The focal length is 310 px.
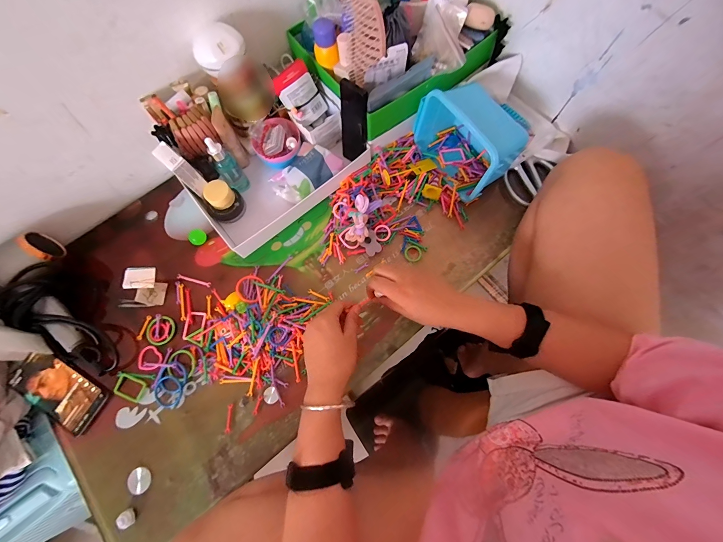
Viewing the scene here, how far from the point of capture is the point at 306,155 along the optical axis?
536 millimetres

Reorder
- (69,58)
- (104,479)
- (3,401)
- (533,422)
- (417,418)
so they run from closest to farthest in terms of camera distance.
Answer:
(533,422)
(69,58)
(104,479)
(3,401)
(417,418)

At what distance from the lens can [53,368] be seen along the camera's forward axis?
497mm

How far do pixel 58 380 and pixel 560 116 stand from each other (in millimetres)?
952

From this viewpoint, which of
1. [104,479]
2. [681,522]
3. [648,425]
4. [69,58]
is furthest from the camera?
[104,479]

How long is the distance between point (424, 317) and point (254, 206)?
378 millimetres

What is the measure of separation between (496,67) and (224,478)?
30.99 inches

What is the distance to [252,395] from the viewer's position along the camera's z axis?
484mm

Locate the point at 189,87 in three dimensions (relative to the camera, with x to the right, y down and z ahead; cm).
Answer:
(-27.2, -29.0, 49.0)

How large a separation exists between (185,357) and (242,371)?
97 millimetres

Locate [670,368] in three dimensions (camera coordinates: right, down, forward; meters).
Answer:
(0.281, 0.089, 0.282)

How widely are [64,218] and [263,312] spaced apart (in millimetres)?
384

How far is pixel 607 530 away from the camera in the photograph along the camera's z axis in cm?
21.4

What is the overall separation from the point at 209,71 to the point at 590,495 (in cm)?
66.1

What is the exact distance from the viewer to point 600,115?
0.503m

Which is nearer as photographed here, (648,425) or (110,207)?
(648,425)

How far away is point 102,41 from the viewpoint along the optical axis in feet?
1.348

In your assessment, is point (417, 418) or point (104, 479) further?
point (417, 418)

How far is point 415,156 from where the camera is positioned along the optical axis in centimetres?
58.3

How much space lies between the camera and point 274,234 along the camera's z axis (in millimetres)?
558

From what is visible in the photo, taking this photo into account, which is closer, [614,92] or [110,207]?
[614,92]

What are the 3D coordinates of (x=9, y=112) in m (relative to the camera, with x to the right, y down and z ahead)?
(-0.442, -0.199, 0.388)

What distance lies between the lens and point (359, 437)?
0.732 m
